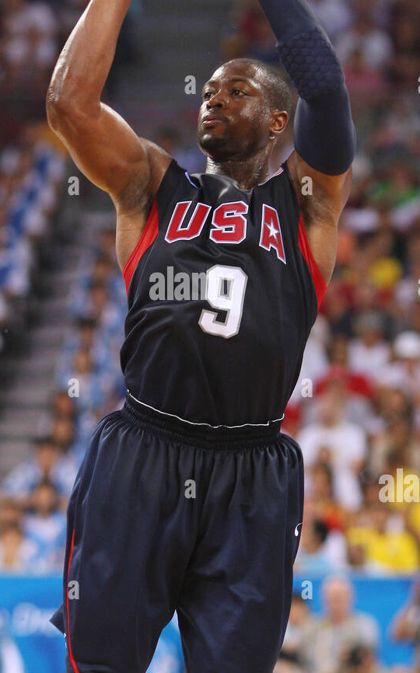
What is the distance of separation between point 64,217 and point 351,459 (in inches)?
146

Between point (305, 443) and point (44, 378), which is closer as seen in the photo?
point (305, 443)

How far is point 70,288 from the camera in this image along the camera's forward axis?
10.2 metres

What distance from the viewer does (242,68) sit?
139 inches

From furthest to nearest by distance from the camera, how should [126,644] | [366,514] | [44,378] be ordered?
[44,378]
[366,514]
[126,644]

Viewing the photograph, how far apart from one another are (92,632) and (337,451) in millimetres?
4645

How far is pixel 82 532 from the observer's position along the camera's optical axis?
3313 mm

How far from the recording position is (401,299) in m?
8.87

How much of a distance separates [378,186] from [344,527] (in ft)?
10.4

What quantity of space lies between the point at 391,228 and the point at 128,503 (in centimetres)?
637

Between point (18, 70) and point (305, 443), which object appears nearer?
point (305, 443)

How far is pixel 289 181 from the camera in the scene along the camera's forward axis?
3.56 m

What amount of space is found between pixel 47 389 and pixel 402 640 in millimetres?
3971

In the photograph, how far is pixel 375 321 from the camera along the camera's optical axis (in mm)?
8726

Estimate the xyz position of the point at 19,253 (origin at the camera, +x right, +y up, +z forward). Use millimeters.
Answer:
(-1379, 601, 9836)

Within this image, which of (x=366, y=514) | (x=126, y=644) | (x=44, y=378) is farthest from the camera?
(x=44, y=378)

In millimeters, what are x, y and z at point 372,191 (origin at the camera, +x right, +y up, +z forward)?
(1142, 1022, 9586)

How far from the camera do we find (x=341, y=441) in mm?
7873

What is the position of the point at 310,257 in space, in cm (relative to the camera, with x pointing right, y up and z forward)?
(26, 20, 349)

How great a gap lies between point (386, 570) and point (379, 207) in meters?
3.22

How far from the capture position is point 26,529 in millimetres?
7286

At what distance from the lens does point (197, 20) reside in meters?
11.8

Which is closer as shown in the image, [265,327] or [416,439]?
[265,327]
